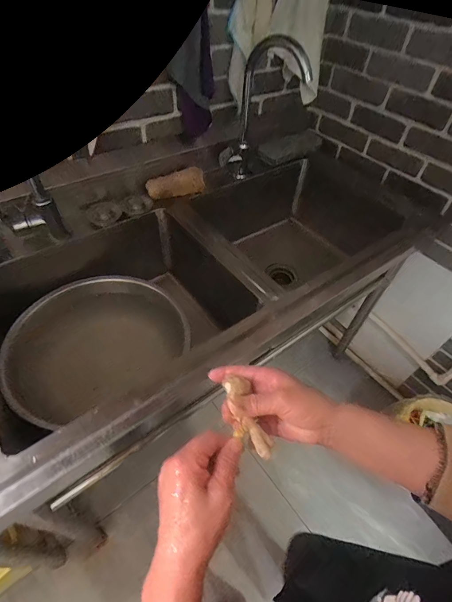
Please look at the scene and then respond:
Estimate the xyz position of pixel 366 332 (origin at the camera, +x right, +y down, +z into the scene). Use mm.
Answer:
(600, 134, 1391)

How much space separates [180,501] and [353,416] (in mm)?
188

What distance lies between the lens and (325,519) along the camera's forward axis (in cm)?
110.3

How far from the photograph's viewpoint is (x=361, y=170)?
115.4 cm

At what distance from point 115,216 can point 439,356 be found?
3.925 ft

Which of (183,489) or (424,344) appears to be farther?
(424,344)

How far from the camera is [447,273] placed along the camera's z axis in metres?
1.046

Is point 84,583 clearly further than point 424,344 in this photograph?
No

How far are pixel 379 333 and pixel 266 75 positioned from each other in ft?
3.396

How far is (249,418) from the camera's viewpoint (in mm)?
344

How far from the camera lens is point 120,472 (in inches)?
42.57

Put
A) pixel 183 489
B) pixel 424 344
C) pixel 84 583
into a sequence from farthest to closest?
pixel 424 344 > pixel 84 583 > pixel 183 489

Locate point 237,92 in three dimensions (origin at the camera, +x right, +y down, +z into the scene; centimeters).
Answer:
(3.2, -59.0, 91.9)

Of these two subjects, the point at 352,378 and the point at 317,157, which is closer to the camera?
the point at 317,157

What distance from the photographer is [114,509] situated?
1.032m

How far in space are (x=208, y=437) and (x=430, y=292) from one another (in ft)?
3.563

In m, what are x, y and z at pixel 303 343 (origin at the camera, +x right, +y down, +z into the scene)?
(0.355, 0.197, 1.494)

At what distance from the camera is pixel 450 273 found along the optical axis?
3.404 ft

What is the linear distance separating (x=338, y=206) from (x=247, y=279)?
80.5 cm

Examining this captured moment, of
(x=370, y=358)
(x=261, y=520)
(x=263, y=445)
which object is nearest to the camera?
(x=263, y=445)

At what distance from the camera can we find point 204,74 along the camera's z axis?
78.1 cm

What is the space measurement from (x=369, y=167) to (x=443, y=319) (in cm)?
59.0

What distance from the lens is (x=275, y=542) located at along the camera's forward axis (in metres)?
1.045
